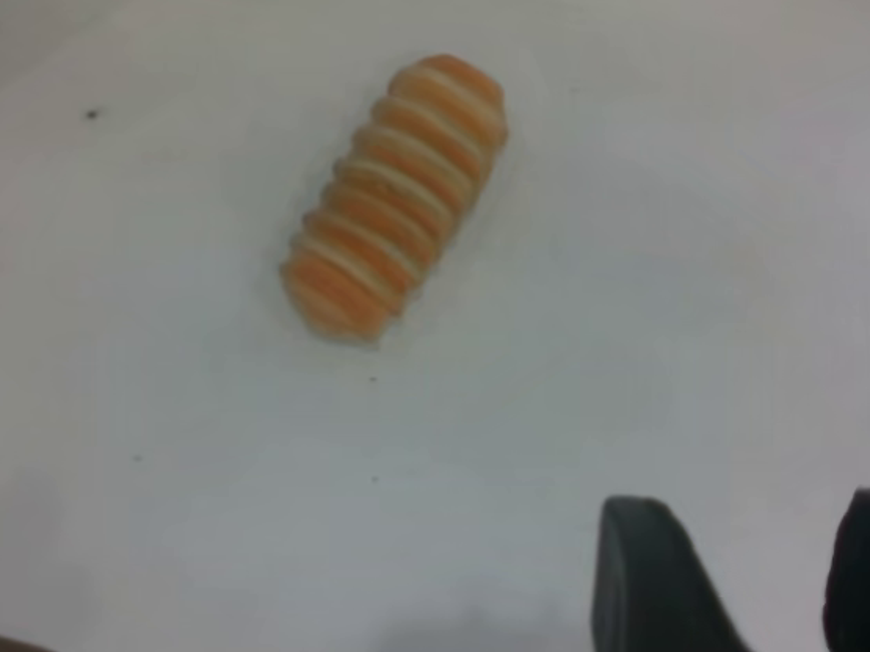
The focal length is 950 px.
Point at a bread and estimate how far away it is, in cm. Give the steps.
Location: (395, 198)
Opposite edges: (312, 327), (478, 70)
Size in pixels = √((478 - 312)² + (327 - 70)²) = 306 px
Physical size ≈ 14.3 cm
Distance = focal length · physical size / size in pixels = 950 · 14.3 / 306 = 44.4 cm
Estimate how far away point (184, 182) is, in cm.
46.1
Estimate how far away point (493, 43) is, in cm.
48.9
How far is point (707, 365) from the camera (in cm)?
44.5
